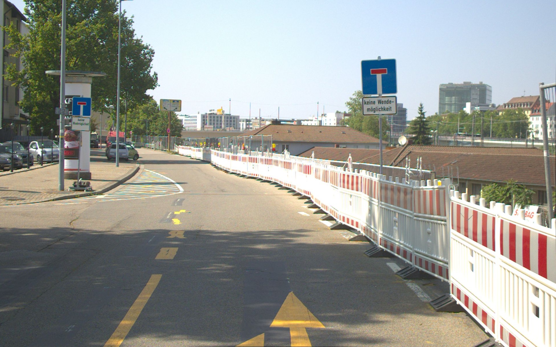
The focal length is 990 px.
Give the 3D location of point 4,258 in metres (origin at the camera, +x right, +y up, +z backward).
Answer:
(-3.73, -1.21, -13.63)

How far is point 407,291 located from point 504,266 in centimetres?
347

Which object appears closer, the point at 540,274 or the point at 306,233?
the point at 540,274

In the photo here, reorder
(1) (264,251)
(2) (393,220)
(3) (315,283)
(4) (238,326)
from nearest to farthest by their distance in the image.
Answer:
1. (4) (238,326)
2. (3) (315,283)
3. (2) (393,220)
4. (1) (264,251)

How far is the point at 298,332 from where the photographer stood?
831 centimetres

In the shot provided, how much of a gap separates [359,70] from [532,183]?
57.3m

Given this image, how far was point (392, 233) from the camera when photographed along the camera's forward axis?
13.1m

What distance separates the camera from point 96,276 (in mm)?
11774

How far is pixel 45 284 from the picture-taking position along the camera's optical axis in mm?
11227

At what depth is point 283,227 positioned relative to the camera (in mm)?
18585

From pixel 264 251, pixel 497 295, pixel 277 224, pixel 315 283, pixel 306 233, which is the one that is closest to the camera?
pixel 497 295

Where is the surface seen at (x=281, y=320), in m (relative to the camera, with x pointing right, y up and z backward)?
(0.05, -1.35, -8.92)

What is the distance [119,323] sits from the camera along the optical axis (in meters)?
8.69

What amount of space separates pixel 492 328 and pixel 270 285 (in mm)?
3862

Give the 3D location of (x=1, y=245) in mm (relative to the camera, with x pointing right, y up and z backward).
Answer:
(-4179, -1145, -15071)

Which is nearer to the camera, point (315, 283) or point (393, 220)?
point (315, 283)

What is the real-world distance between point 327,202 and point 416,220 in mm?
10888

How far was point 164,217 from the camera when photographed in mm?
21184

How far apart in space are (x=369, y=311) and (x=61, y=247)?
7097 mm

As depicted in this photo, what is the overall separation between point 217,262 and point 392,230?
2.36 m

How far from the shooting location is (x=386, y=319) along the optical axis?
346 inches

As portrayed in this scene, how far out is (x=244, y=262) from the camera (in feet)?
43.0
